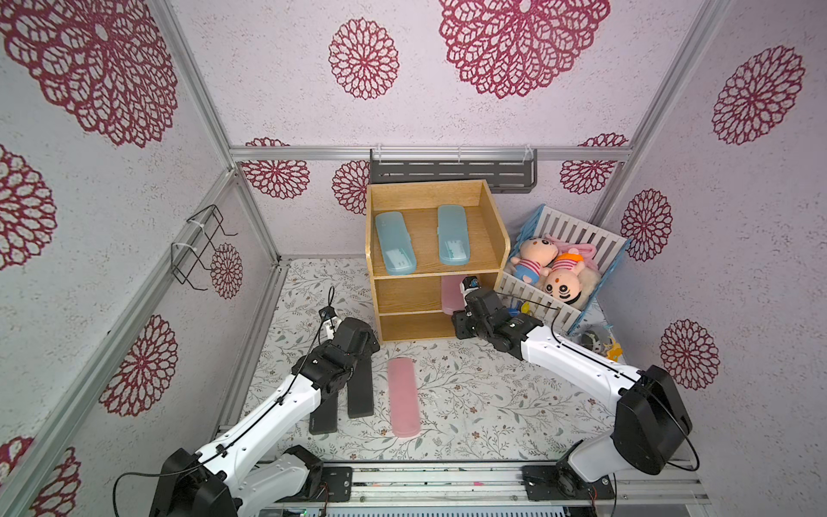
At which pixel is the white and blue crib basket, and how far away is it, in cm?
(559, 264), 103.6 cm
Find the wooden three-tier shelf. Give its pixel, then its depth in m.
(418, 235), 0.840 m
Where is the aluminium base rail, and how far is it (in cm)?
(420, 490), 75.2 cm
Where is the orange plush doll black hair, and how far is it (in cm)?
(567, 280), 98.5 cm
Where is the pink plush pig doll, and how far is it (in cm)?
(536, 253), 105.0 cm
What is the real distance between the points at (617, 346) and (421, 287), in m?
0.598
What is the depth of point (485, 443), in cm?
81.8
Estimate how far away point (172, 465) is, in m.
0.405
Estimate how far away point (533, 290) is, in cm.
101.9
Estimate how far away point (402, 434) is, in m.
0.829
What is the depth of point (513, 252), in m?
1.127
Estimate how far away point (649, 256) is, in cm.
92.5
